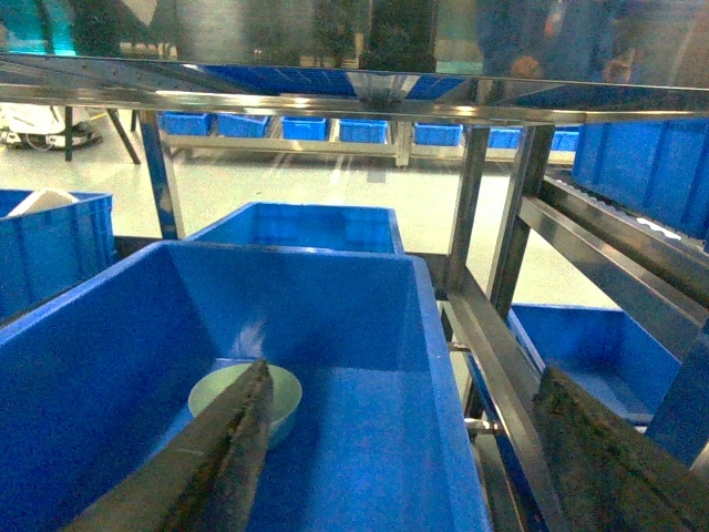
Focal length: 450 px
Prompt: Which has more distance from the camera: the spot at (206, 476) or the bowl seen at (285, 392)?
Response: bowl seen at (285, 392)

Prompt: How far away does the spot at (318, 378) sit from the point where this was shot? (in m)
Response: 0.595

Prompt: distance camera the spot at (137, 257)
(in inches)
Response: 20.3

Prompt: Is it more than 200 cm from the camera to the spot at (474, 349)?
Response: no

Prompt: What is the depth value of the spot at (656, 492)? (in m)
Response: 0.065

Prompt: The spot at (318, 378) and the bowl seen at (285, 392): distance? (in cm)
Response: 8.5

